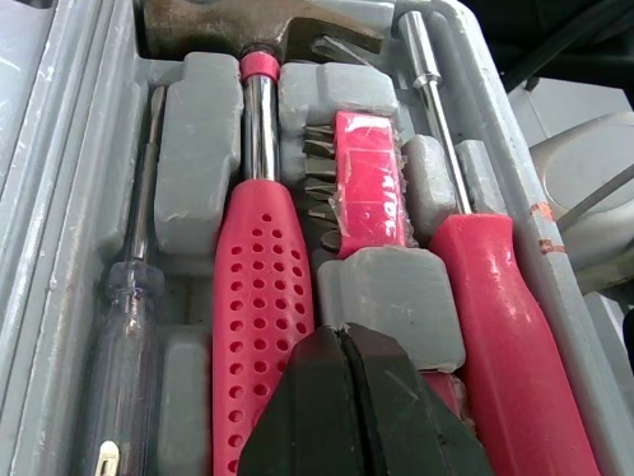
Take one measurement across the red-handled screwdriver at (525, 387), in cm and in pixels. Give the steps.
Real size ≈ 2.1 cm
Edge pixels: (472, 406), (566, 374)
Apparent size = √((566 − 472)² + (406 − 374)²) = 99 px
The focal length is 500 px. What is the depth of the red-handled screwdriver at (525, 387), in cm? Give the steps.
Depth = focal length × real size ÷ apparent size = 500 × 2.1 ÷ 99 = 10.6 cm
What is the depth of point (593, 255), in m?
0.24
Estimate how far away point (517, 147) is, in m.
0.14
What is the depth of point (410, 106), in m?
0.16
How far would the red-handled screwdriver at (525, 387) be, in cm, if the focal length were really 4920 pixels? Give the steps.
Depth = focal length × real size ÷ apparent size = 4920 × 2.1 ÷ 99 = 104.4 cm
